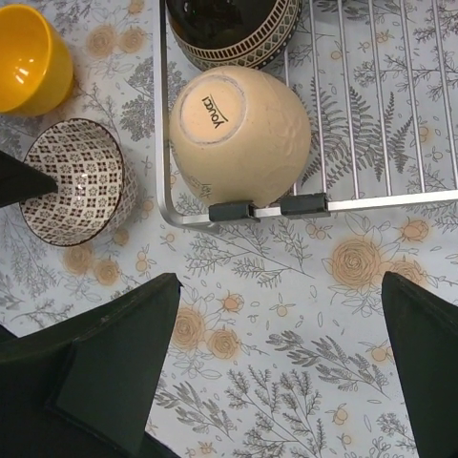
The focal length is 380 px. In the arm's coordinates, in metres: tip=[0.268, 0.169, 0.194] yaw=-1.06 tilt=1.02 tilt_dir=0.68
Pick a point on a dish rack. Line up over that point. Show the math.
Dish rack: pixel (315, 204)
Where the gripper would land: (339, 280)
Gap right in the image ≈ -0.003 m
Gap up in the image ≈ 0.048 m
Image right, in the arm's axes = (cos(yaw), sin(yaw)) = (cos(-1.06), sin(-1.06)) = (0.489, -0.872)
Image up, in the arm's axes = (-sin(yaw), cos(yaw)) = (0.872, 0.489)
Move = gap right · image right + gap up · image up = -0.003 · (0.489, -0.872) + 0.048 · (0.872, 0.489) = (0.040, 0.026) m
Goal = tip + move = (0.268, 0.169) + (0.040, 0.026) = (0.308, 0.195) m
Length of the move = √(0.040² + 0.026²) = 0.048 m
Lined up already (within 0.02 m)? 0.048 ≥ 0.02, so no
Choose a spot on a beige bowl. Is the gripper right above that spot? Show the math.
Beige bowl: pixel (239, 124)
Where the gripper would land: (339, 280)
Gap right in the image ≈ -0.047 m
Gap up in the image ≈ 0.098 m
Image right, in the arm's axes = (cos(yaw), sin(yaw)) = (cos(-1.06), sin(-1.06)) = (0.489, -0.872)
Image up, in the arm's axes = (-sin(yaw), cos(yaw)) = (0.872, 0.489)
Move = gap right · image right + gap up · image up = -0.047 · (0.489, -0.872) + 0.098 · (0.872, 0.489) = (0.062, 0.089) m
Goal = tip + move = (0.268, 0.169) + (0.062, 0.089) = (0.330, 0.258) m
Length of the move = √(0.062² + 0.089²) = 0.108 m
Lined up (within 0.02 m)? 0.108 ≥ 0.02, so no
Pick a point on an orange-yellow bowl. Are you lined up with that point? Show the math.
Orange-yellow bowl: pixel (25, 61)
Where the gripper would land: (339, 280)
Gap right in the image ≈ -0.334 m
Gap up in the image ≈ 0.237 m
Image right, in the arm's axes = (cos(yaw), sin(yaw)) = (cos(-1.06), sin(-1.06)) = (0.489, -0.872)
Image up, in the arm's axes = (-sin(yaw), cos(yaw)) = (0.872, 0.489)
Move = gap right · image right + gap up · image up = -0.334 · (0.489, -0.872) + 0.237 · (0.872, 0.489) = (0.043, 0.407) m
Goal = tip + move = (0.268, 0.169) + (0.043, 0.407) = (0.311, 0.576) m
Length of the move = √(0.043² + 0.407²) = 0.409 m
Lined up (within 0.02 m)? 0.409 ≥ 0.02, so no
